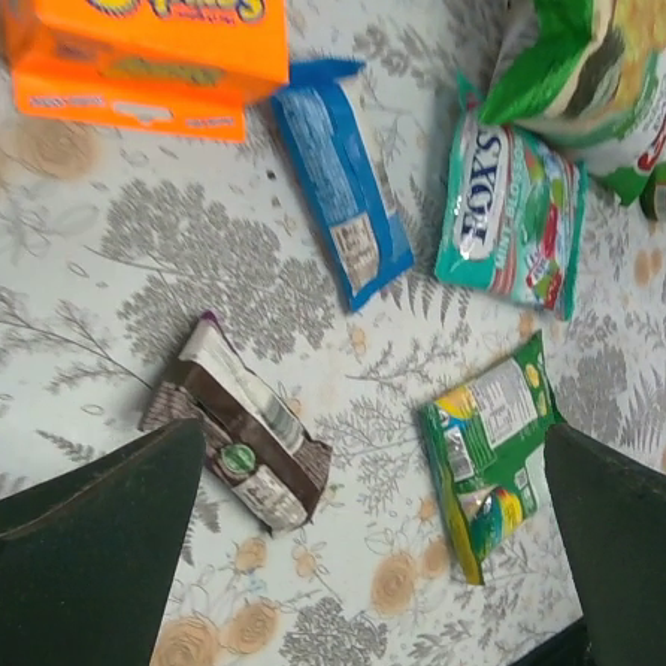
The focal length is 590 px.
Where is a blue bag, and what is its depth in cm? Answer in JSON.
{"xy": [320, 115], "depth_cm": 29.3}
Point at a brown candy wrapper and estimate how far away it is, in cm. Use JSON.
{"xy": [263, 454], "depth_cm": 28.5}
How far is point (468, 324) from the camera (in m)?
0.42
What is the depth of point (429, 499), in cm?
40.2
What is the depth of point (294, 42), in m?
0.31
